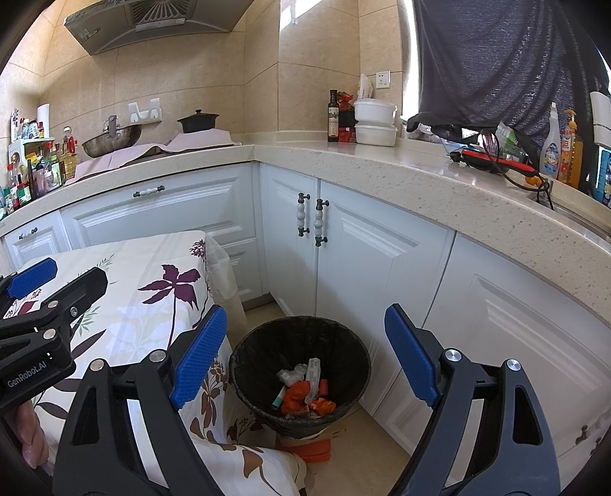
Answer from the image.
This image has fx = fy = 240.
Prompt: Taking depth into account, what's the distance between the surface at (x=465, y=142) and the beige counter at (x=381, y=160), in centimetres? Just the number.
Response: 57.7

Prompt: Could you estimate how far the surface at (x=459, y=366) is from the camera, in centimetres? Just the number.
Response: 6.5

Prompt: Give a pixel on a bottle, and its distance along the optical axis in centimetres.
Response: (x=334, y=116), 87.3 cm

